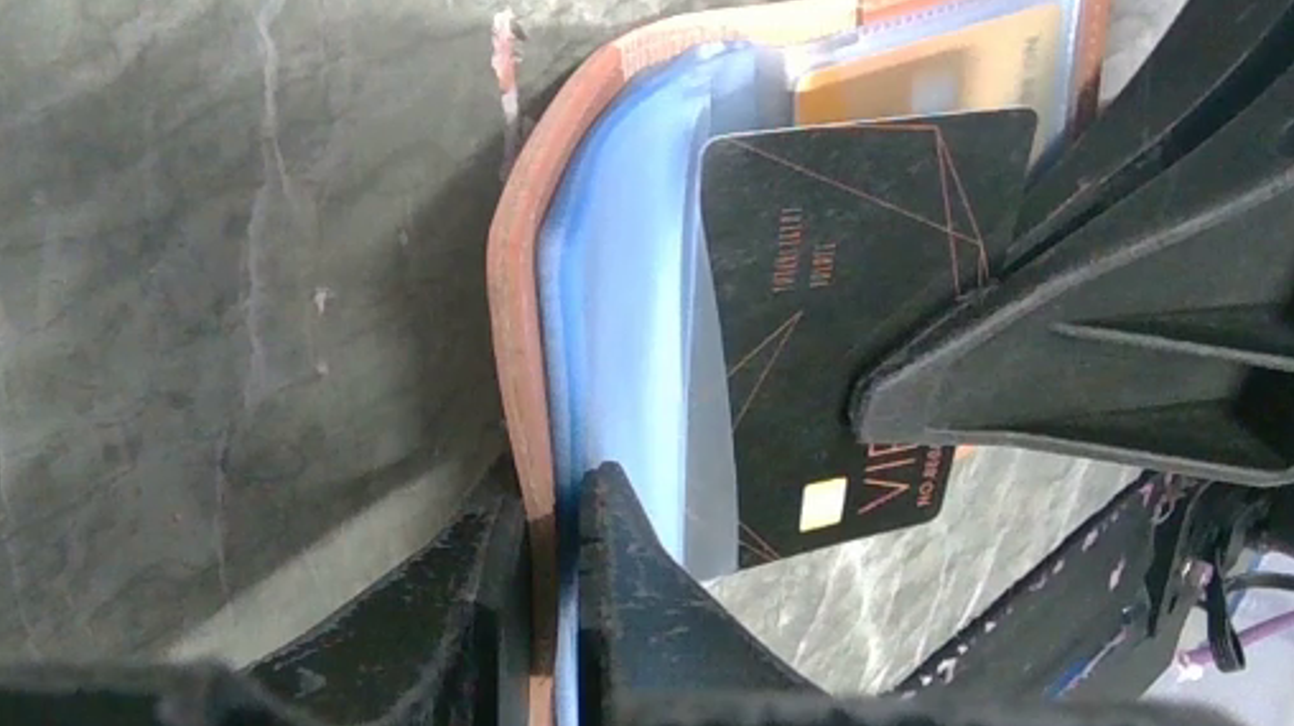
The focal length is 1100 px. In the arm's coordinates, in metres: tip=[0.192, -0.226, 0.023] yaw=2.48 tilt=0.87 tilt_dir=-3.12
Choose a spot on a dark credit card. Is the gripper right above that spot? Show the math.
Dark credit card: at (854, 212)
Going straight down, the gripper lands at: (477, 429)
Offset right in the picture ≈ 0.056 m
Offset up in the picture ≈ 0.028 m
Picture right, in the arm's axes = (cos(yaw), sin(yaw)) = (cos(2.48), sin(2.48)) = (-0.789, 0.614)
Picture up, in the arm's axes = (-sin(yaw), cos(yaw)) = (-0.614, -0.789)
Move = offset right × picture right + offset up × picture up = 0.056 × (-0.789, 0.614) + 0.028 × (-0.614, -0.789) = (-0.061, 0.012) m
Target = tip + move = (0.192, -0.226) + (-0.061, 0.012) = (0.131, -0.214) m
Length of the move = √((-0.061)² + 0.012²) = 0.062 m
Lined up (within 0.02 m)? 0.062 ≥ 0.02, so no
